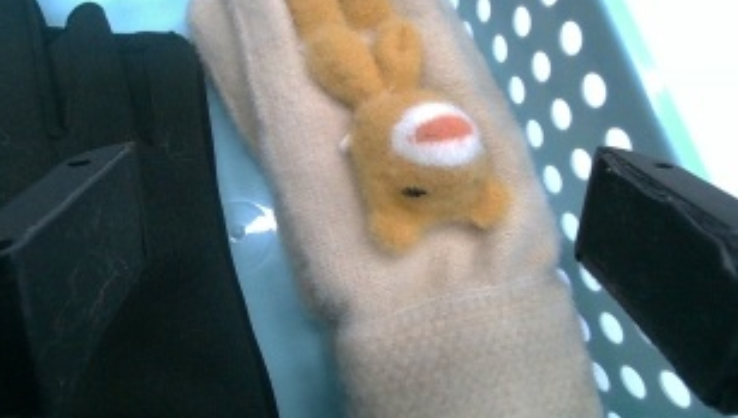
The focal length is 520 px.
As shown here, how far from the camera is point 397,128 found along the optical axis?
0.135m

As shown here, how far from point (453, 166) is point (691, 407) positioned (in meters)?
0.079

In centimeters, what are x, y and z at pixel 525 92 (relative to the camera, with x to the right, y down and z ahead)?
(4.7, -3.5, 15.9)

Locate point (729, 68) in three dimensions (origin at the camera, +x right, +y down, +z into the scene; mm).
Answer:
(150, -59, 226)

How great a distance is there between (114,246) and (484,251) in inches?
3.85

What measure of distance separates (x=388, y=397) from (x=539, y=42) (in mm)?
104

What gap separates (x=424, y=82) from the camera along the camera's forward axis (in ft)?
0.522

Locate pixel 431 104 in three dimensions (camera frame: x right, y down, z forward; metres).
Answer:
(0.016, -0.028, 0.138)

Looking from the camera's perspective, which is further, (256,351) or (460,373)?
(256,351)

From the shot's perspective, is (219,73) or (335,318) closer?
(335,318)

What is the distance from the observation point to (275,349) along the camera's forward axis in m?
0.171

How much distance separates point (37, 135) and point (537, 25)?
0.490 feet

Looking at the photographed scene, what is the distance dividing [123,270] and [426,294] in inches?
3.14

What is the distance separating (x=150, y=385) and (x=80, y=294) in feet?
0.274

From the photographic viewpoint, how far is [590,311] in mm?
160

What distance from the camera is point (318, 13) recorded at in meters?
0.163

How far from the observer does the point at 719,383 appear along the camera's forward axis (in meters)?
0.073

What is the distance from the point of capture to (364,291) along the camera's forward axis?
0.458 ft

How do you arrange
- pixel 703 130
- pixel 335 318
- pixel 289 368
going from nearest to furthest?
1. pixel 335 318
2. pixel 289 368
3. pixel 703 130

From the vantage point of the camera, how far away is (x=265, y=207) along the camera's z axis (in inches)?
7.08

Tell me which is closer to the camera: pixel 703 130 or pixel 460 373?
pixel 460 373

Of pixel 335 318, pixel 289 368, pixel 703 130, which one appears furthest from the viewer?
pixel 703 130

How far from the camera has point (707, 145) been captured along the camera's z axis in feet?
0.710
